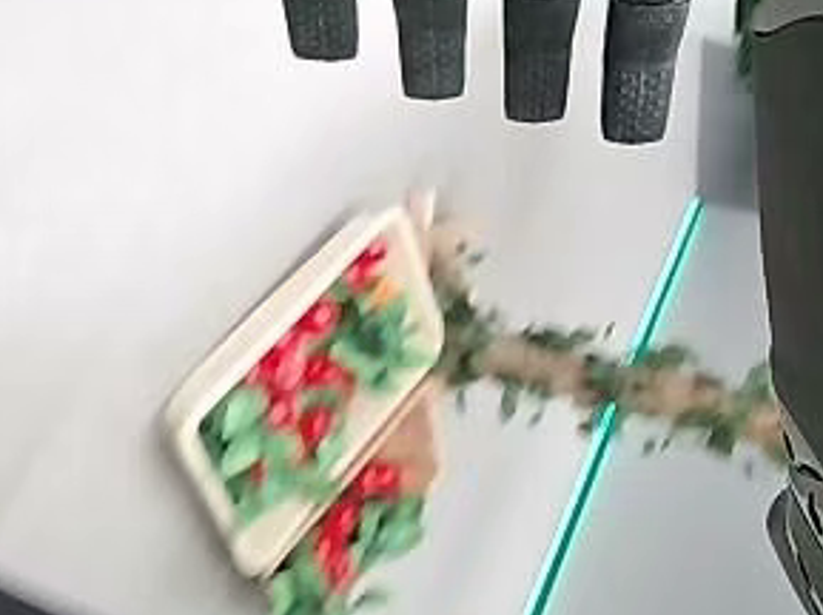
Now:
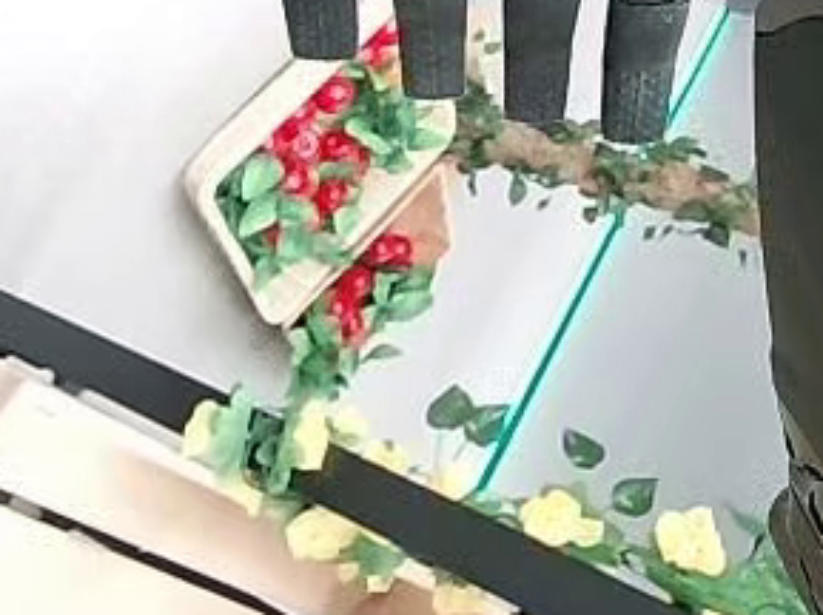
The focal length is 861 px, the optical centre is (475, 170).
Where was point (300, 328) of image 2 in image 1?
[281, 576]
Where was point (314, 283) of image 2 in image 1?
[298, 522]
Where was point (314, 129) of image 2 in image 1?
[299, 356]
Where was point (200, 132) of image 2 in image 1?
[183, 365]
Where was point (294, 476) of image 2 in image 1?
out of view
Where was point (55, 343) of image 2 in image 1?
out of view
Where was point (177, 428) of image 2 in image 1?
out of view
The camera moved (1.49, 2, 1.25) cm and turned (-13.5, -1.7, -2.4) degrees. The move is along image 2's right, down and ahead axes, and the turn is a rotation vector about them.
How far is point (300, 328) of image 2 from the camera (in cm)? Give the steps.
In image 1: (281, 576)
Lens distortion: small
Without the rotation = (281, 576) rotated by (13.5, 1.7, 2.4) degrees = (310, 340)
Shift in y = 340 − 328 = 12 px
Pixels from centre = 340 − 170 = 170 px
Depth = (focal length × move down − pixels from centre × move ahead) ÷ shift = (861 × 2 − 170 × 1.25) ÷ 12 = (1722 − 212.5) ÷ 12 = 1509.5 ÷ 12 = 125.8 cm
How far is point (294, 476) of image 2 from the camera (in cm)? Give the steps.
In image 1: out of view, so can't triangulate
Depth ≈ 44.5 cm
